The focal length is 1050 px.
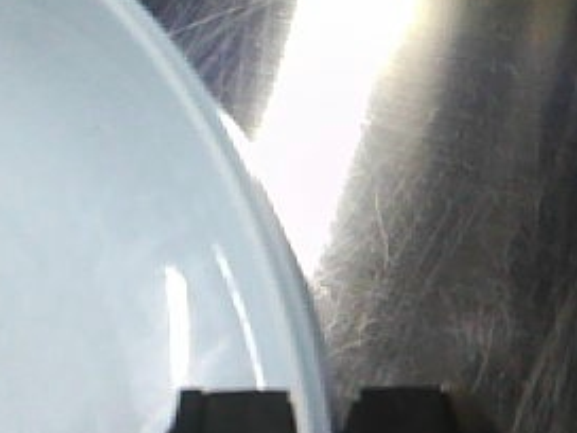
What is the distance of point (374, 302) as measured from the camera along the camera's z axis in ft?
1.202

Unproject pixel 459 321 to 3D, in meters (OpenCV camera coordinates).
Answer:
(0.057, 0.035, 0.352)

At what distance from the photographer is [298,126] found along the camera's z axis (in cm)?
41.8

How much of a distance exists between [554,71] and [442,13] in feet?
0.184

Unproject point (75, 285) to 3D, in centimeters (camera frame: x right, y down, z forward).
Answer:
(-3.0, 1.0, 15.3)

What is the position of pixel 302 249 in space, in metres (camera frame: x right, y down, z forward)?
(0.005, 0.012, 0.388)

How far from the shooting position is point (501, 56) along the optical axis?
0.400m

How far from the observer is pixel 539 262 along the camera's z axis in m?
0.353

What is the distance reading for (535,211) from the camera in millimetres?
363

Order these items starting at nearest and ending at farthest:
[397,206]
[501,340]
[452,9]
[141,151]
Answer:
[141,151]
[501,340]
[397,206]
[452,9]

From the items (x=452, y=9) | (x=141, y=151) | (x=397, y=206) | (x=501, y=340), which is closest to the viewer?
(x=141, y=151)

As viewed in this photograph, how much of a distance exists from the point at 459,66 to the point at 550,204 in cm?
7.3

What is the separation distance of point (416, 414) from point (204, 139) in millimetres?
45

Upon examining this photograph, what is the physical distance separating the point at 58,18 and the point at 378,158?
26.2cm

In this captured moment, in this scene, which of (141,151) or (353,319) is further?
(353,319)

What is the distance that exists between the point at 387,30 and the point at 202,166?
0.305 metres

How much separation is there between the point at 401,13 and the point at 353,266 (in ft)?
0.379

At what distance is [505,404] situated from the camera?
13.13 inches

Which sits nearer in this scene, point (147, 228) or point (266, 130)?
point (147, 228)

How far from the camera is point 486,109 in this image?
390 mm

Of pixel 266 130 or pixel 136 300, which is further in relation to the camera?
pixel 266 130

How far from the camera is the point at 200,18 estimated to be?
0.469 meters

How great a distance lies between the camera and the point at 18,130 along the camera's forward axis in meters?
0.154
